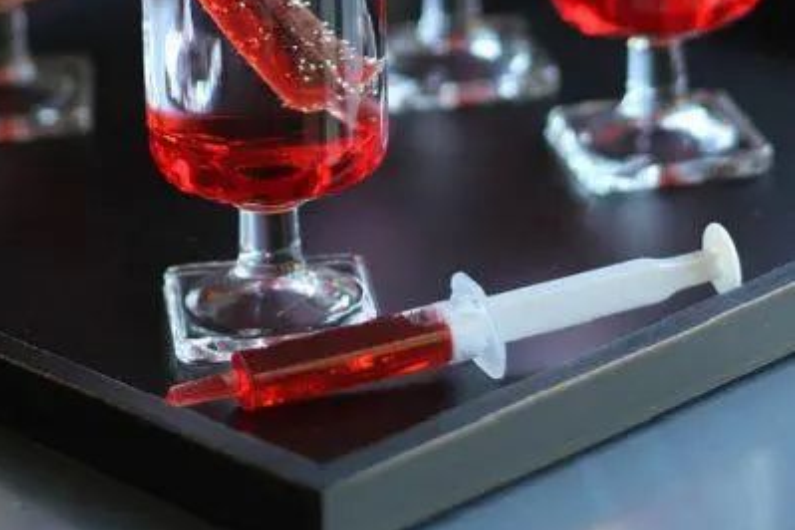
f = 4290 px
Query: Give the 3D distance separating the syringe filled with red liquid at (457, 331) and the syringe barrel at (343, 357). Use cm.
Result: approximately 3.0 centimeters
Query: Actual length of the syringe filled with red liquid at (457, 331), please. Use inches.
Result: approximately 5.8 inches
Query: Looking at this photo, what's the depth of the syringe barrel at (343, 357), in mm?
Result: approximately 1074 millimeters
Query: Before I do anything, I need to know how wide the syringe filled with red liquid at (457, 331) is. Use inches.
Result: approximately 1.0 inches
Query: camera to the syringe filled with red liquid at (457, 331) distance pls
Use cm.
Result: approximately 108.1 centimeters
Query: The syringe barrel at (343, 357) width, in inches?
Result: approximately 0.6 inches
